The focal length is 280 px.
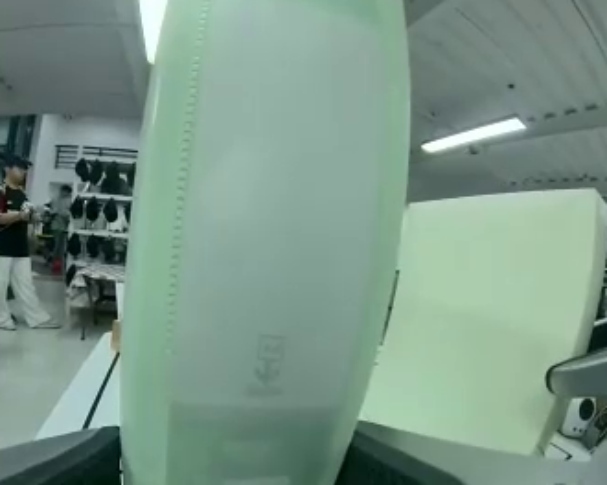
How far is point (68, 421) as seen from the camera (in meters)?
0.190

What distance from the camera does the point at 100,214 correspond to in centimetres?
245.4

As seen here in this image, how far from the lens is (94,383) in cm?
27.9

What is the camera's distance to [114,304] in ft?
7.590

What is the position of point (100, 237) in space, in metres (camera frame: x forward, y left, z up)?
(2.447, 2.127, 0.125)

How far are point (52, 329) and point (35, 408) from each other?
1.325 metres

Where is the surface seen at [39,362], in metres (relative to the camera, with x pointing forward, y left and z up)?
(1.252, 1.836, -0.820)

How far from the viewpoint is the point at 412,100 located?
3064 millimetres

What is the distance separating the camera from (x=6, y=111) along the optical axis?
7.182 feet

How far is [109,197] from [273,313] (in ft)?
10.504

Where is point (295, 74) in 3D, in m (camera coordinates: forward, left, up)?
(0.040, 0.000, 0.025)

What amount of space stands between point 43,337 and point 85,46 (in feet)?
9.421

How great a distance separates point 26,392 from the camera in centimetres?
92.4

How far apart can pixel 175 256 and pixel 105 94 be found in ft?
13.843

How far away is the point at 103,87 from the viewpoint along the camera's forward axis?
8.850 feet

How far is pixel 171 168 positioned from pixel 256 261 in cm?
1.8

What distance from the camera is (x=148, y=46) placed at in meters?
1.755

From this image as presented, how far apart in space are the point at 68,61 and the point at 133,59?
2.946 ft
